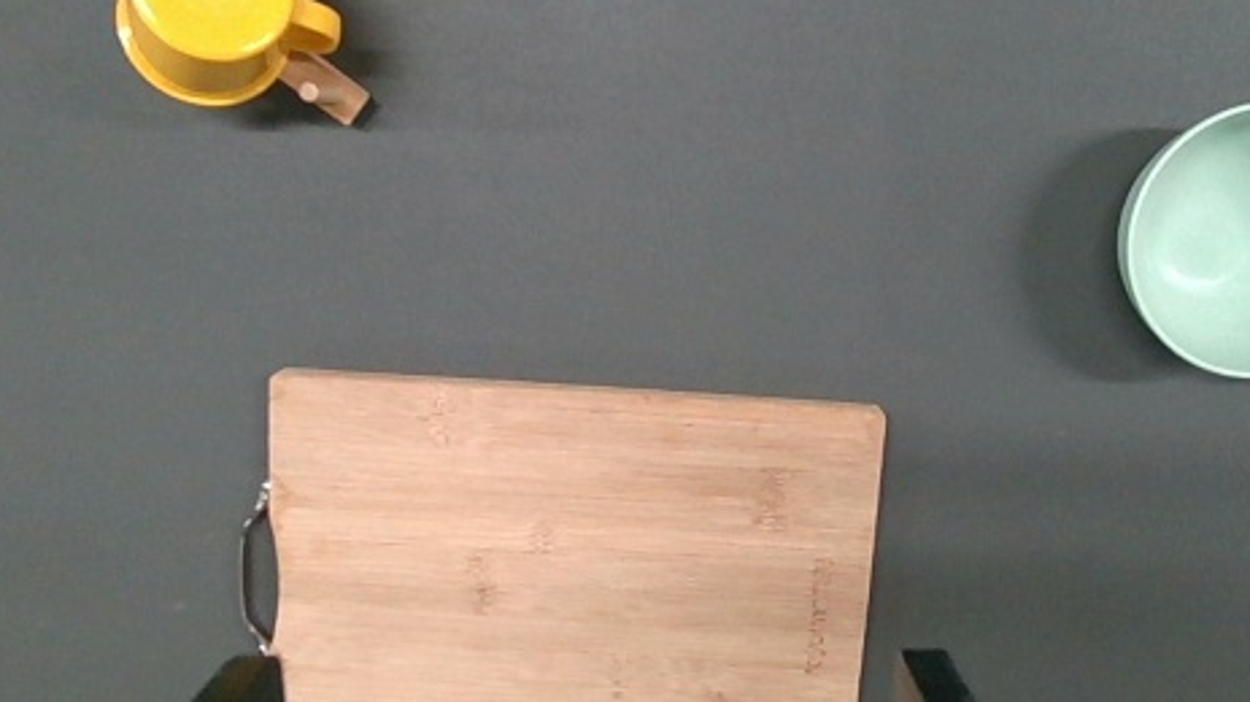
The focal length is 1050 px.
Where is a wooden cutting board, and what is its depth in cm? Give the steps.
Pixel: (560, 589)
Edges: (279, 575), (866, 609)
Apparent size = sqrt((866 - 279)^2 + (609 - 575)^2) = 588 px
Physical size ≈ 32.5 cm
Depth = focal length * physical size / apparent size = 1050 * 32.5 / 588 = 58.0 cm
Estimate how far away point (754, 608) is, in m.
0.576
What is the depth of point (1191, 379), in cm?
56.8
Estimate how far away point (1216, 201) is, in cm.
54.8
